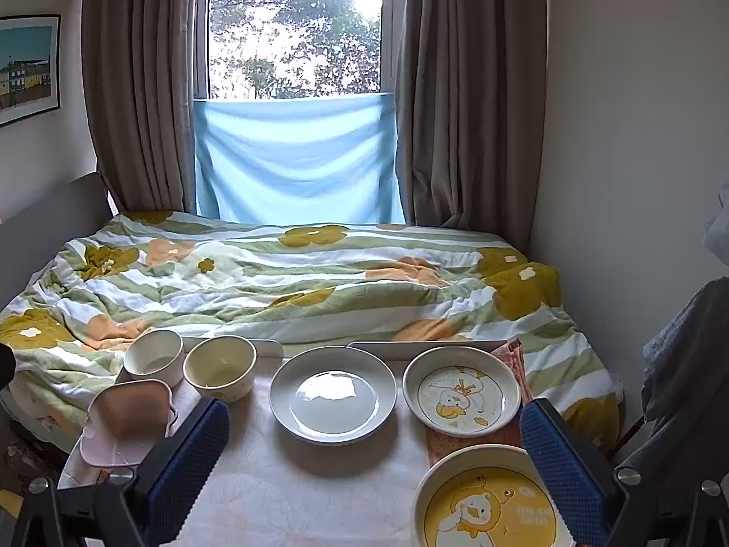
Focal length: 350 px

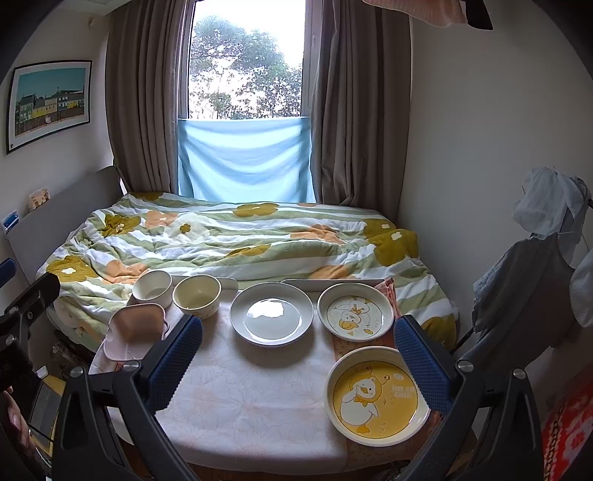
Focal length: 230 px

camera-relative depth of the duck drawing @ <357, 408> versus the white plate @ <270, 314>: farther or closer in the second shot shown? Closer.
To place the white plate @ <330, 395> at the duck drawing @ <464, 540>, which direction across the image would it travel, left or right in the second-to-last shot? Right.
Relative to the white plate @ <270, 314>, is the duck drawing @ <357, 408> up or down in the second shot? Down.
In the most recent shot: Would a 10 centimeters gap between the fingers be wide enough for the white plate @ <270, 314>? No.
